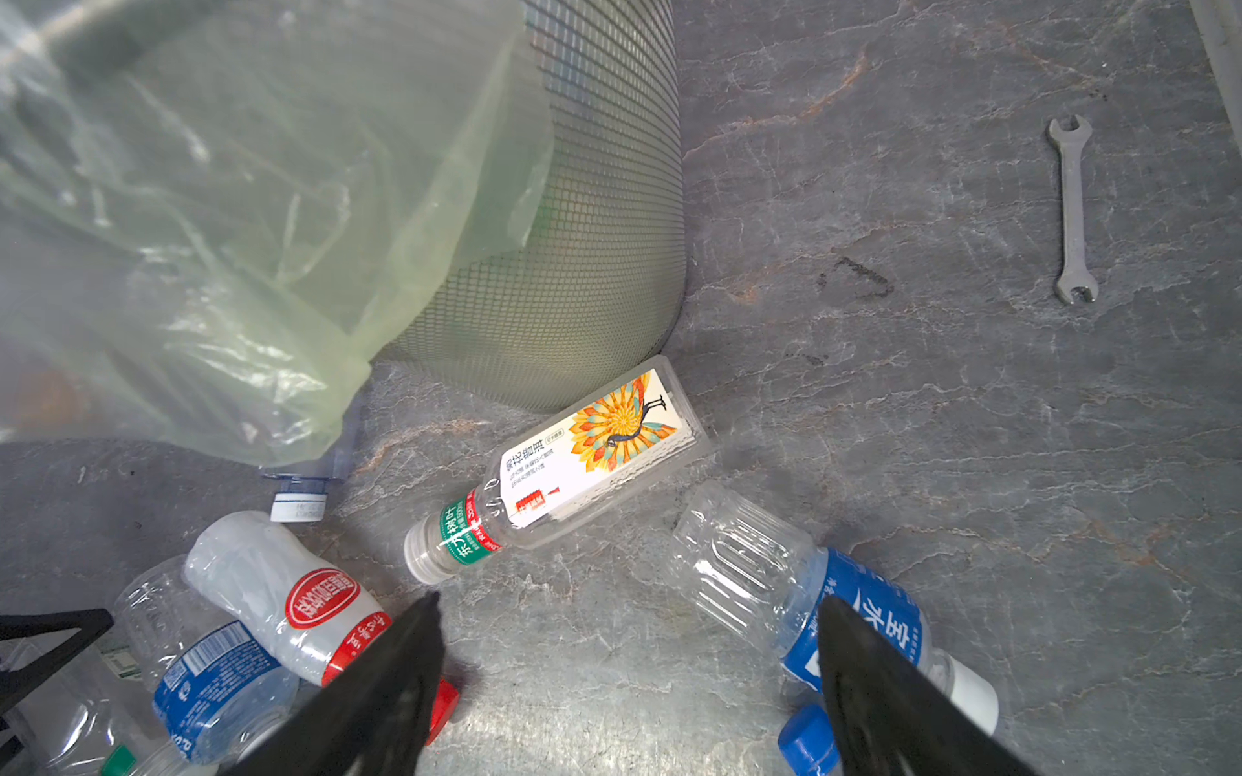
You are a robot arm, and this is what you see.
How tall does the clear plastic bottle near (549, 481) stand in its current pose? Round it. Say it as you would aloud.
Seven centimetres.

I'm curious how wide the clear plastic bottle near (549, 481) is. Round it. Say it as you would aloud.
Six centimetres.

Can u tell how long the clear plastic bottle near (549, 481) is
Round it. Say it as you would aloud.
Twenty centimetres.

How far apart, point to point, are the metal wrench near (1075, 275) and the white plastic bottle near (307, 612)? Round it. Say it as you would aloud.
Fifty-three centimetres.

